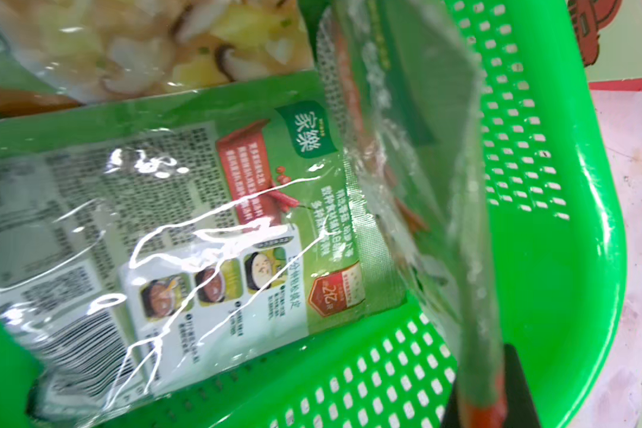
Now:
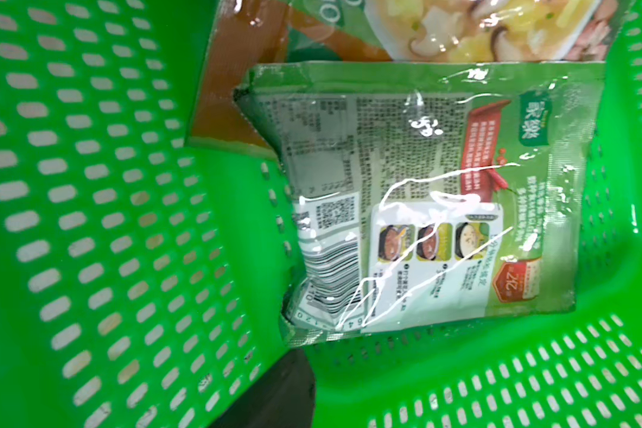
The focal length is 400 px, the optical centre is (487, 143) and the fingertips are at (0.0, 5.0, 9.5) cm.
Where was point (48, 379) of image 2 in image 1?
out of view
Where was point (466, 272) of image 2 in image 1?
[269, 301]
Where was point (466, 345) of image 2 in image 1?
[293, 369]
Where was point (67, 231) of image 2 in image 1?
out of view
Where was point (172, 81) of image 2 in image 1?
out of view
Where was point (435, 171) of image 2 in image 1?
[198, 210]
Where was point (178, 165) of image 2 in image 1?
out of view
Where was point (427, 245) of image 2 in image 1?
[211, 288]
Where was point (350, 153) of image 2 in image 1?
[61, 220]
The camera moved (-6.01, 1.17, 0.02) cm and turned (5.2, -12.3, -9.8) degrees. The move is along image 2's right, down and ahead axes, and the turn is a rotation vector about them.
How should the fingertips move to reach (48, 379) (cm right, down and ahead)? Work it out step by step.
In image 1: out of view, so can't triangulate
Depth by eye ≈ 9.2 cm
Right of the camera ≈ -10.1 cm
Down from the camera ≈ 5.1 cm
From the fingertips = (right, down, depth) − fingertips = (-10.1, 5.1, 9.2) − (0.0, 5.0, 9.5) = (-10.1, 0.1, -0.3) cm
Between the fingers? no
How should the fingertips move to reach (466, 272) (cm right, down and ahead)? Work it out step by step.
In image 1: (269, 301)
Lens distortion: small
Without the rotation = (269, 301) rotated by (-5.2, 12.3, 9.8) degrees = (340, 297)
Disparity in x = 340 − 466 = -126 px
Pixels from centre = 340 − 487 = -147 px
Depth = (focal length × move right − pixels from centre × move ahead) ÷ disparity = (400 × (-6.01) − (-147) × 0.02) ÷ (-126) = (-2404 − (-2.94)) ÷ (-126) = -2401.06 ÷ (-126) = 19.1 cm
Right of the camera ≈ -1.0 cm
Down from the camera ≈ 5.8 cm
From the fingertips = (right, down, depth) − fingertips = (-1.0, 5.8, 19.1) − (0.0, 5.0, 9.5) = (-1.0, 0.8, 9.6) cm
Between the fingers? no
